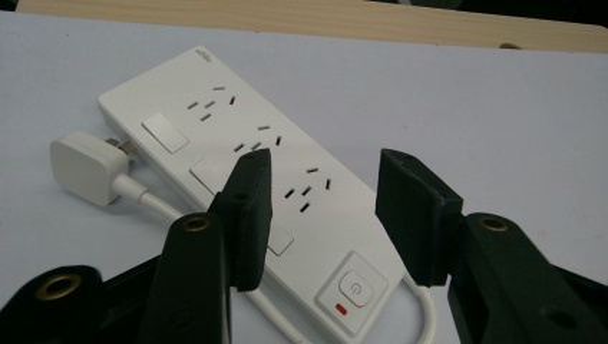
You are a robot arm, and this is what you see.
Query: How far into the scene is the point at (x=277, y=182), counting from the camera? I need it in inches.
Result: 7.6 inches.
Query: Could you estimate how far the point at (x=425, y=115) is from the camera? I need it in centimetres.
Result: 28.5 centimetres.
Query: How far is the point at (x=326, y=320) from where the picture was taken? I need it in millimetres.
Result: 162 millimetres.
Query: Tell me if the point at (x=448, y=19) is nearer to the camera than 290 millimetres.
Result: No.
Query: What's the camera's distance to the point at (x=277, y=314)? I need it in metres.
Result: 0.171 metres.
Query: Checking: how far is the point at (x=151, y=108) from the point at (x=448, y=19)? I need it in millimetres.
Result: 374 millimetres.
